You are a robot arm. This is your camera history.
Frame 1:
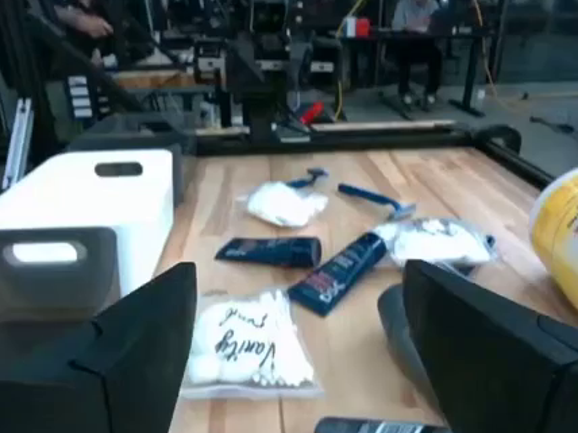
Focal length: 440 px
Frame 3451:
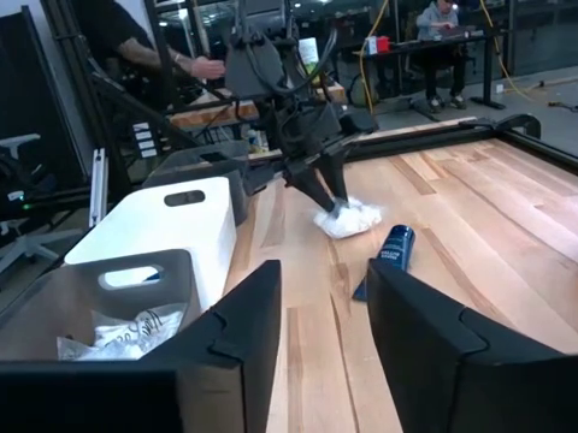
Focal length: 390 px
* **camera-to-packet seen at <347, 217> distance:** 49.1 cm.
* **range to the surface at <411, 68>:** 394.2 cm.
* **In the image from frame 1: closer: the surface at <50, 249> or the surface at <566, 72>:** The surface at <50, 249>.
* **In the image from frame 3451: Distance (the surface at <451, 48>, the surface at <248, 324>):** 437.8 cm.
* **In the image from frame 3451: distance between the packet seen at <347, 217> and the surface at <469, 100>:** 431.7 cm.
